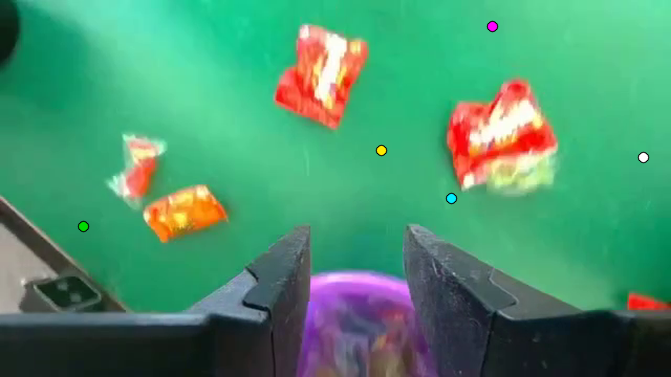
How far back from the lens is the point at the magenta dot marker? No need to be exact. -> The depth is 300 mm.
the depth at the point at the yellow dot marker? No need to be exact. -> The point at the yellow dot marker sits about 309 mm away.
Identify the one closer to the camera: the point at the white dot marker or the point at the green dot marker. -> Closer: the point at the white dot marker
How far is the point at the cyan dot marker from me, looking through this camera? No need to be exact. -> Its depth is about 295 mm.
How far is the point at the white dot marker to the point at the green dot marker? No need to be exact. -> About 525 mm.
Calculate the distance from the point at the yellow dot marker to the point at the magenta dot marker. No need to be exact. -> My estimate is 146 mm.
